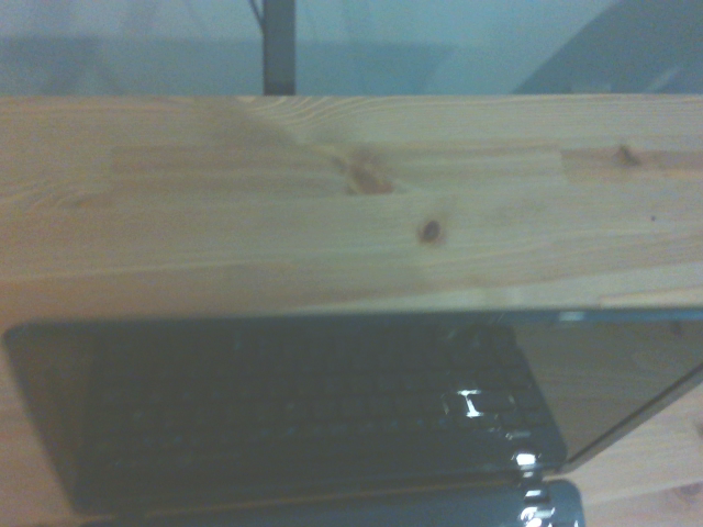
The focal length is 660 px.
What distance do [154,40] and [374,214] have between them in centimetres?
50.8

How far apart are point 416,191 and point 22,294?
0.904ft

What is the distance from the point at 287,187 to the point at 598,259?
24.2 cm

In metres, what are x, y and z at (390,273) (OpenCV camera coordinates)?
(0.030, 0.002, 0.468)

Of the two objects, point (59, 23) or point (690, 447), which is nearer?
point (690, 447)

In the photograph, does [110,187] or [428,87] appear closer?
[110,187]

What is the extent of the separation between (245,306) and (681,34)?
2.881 feet

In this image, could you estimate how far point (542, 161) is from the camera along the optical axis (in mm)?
535

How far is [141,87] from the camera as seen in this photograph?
91.5cm

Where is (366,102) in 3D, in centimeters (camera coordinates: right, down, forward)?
(1.4, -13.2, 52.0)

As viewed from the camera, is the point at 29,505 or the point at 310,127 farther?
the point at 310,127

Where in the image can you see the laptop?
(298, 412)

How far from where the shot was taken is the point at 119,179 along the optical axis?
449 mm

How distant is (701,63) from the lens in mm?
1071

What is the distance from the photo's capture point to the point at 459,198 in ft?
1.655

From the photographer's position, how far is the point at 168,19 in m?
0.811

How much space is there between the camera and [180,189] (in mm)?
456

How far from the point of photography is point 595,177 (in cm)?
54.1
